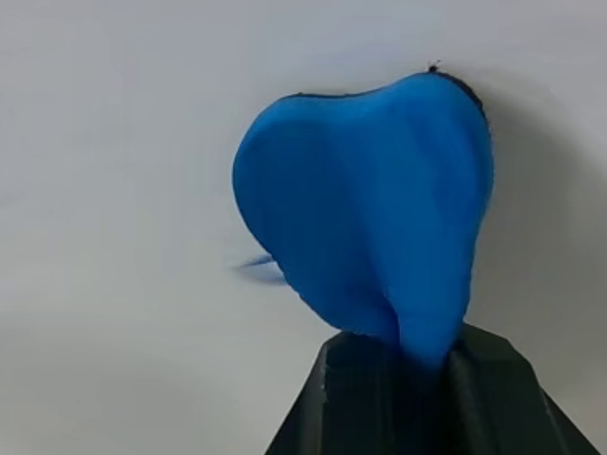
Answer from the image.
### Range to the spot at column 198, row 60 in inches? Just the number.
3.6

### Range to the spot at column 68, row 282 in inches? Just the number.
4.9

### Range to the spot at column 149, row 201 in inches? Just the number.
4.3

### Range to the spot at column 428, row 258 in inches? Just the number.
3.2

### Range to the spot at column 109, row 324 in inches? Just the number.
5.2

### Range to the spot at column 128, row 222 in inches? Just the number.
4.4

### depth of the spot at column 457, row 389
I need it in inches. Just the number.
3.0

